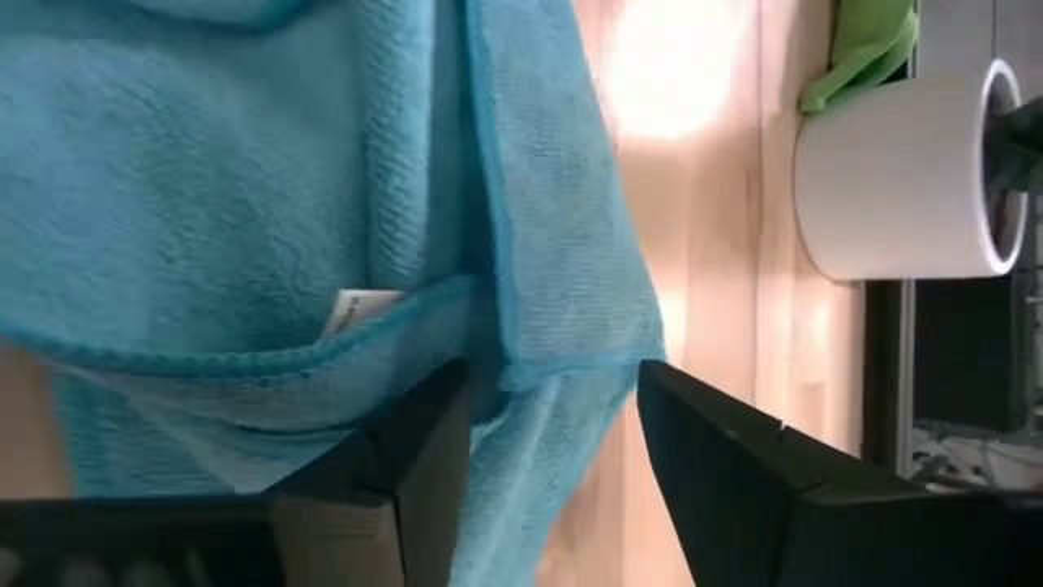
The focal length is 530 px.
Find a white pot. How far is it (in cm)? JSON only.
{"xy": [892, 219], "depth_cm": 23.7}
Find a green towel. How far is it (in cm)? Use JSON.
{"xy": [885, 30], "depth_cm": 26.6}
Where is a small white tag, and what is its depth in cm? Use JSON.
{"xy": [360, 304], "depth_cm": 10.4}
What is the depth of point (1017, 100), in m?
0.244
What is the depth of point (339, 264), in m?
0.107
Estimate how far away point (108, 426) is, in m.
0.096
